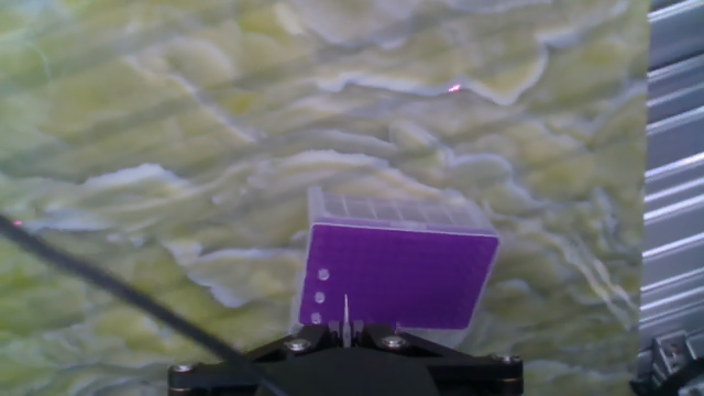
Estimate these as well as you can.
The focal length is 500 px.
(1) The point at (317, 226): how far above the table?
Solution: approximately 4.4 centimetres
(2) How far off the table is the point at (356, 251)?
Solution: approximately 4.5 centimetres
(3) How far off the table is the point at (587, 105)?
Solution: approximately 0.0 centimetres
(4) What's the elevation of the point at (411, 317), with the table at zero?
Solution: approximately 4.5 centimetres
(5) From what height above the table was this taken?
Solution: approximately 28.4 centimetres
